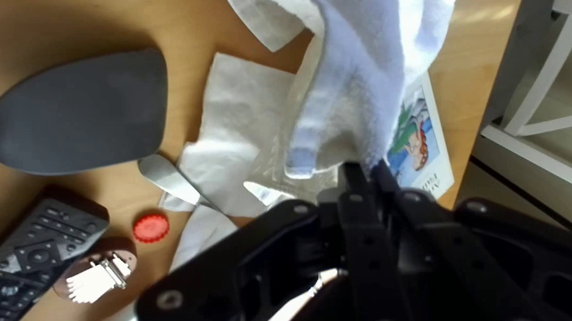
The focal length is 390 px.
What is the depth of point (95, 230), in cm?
31.5
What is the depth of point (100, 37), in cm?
27.1
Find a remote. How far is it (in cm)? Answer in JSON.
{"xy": [31, 260], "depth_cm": 30.1}
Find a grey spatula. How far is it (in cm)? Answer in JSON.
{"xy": [90, 112], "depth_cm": 27.3}
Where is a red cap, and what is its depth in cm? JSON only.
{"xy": [150, 228], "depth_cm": 36.6}
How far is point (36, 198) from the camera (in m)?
0.29
